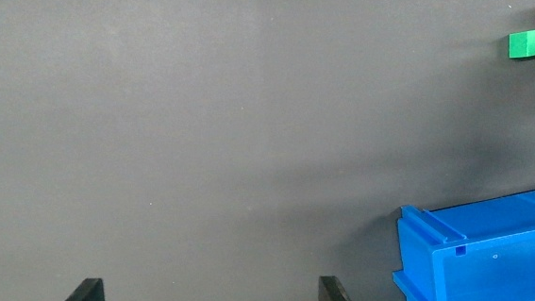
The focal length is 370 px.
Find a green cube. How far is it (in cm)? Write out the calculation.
Location: (521, 45)
Edge pixels: (521, 32), (521, 58)
Size in the image = 58 - 32 = 26 px
Actual size ~ 3.6 cm
Depth = focal length * actual size / size in the image = 370 * 3.6 / 26 = 51.2 cm
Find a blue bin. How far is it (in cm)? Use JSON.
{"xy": [466, 276], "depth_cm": 62.2}
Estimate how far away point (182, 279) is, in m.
0.623
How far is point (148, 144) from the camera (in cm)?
57.0
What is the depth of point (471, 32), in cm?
53.6
